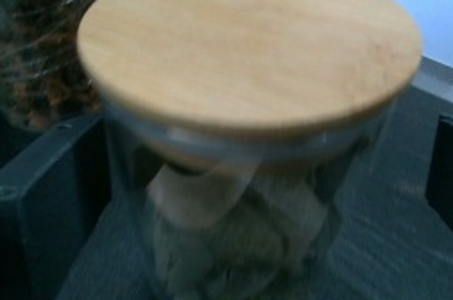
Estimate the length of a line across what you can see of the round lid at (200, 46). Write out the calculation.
Physical size: about 6.2 cm
Edge pixels: (79, 40), (420, 57)
Size in pixels = sqrt((420 - 79)^2 + (57 - 40)^2) = 341 px
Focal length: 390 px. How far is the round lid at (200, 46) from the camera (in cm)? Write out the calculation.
Distance from the camera = focal length * physical size / size in pixels = 390 * 6.2 / 341 = 7.1 cm
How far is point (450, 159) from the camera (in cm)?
8.9
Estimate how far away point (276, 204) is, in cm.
7.8
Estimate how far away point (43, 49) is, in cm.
15.3
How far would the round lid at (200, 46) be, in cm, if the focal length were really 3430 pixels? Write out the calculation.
Distance from the camera = focal length * physical size / size in pixels = 3430 * 6.2 / 341 = 62.4 cm
